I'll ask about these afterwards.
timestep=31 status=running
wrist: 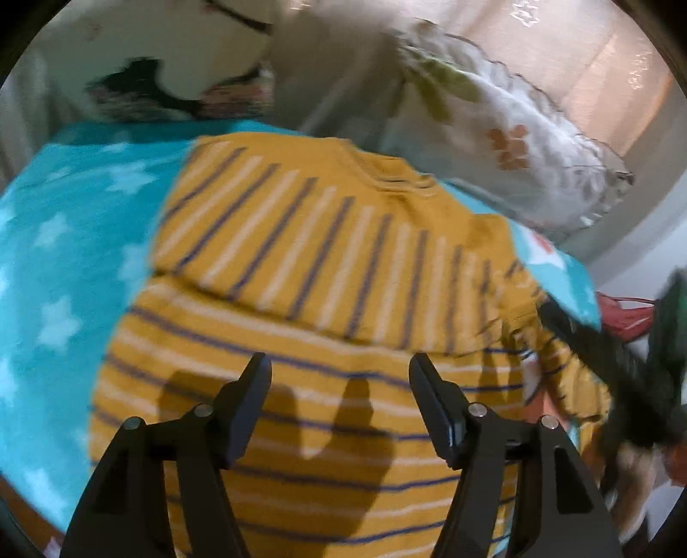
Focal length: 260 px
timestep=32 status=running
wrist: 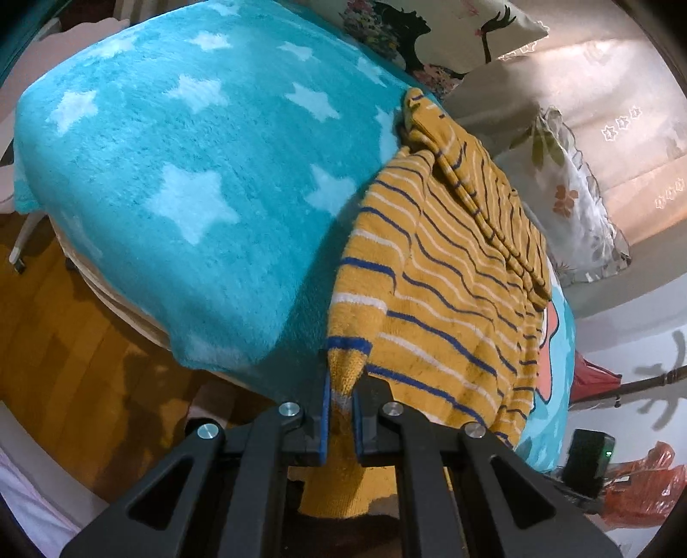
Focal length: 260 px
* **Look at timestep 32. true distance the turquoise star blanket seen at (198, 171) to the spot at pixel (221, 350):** 11.2 centimeters.
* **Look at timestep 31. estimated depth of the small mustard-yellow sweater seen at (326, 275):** 19.8 centimeters.
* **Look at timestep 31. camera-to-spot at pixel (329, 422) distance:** 15.9 centimeters.
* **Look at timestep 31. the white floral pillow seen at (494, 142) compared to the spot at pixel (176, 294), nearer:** The spot at pixel (176, 294).
